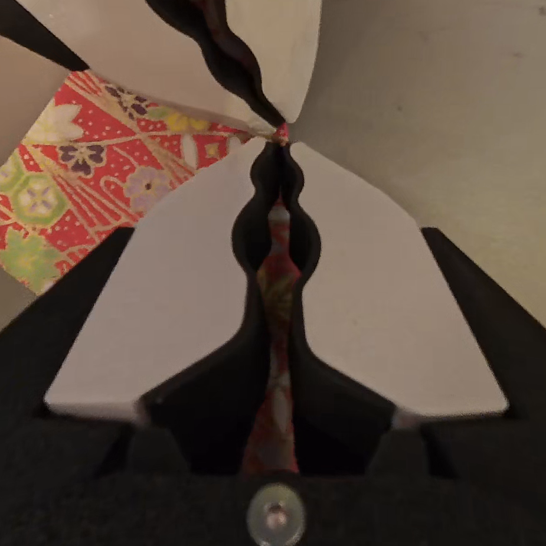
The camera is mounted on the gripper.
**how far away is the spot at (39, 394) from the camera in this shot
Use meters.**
roughly 0.069 meters

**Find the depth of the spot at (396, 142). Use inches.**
roughly 5.5 inches

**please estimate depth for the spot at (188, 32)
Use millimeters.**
roughly 98 millimeters

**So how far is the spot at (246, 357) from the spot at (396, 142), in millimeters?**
roughly 94 millimeters

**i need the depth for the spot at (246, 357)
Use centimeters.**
roughly 7.4 centimeters

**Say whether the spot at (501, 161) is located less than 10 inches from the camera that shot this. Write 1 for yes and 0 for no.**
1

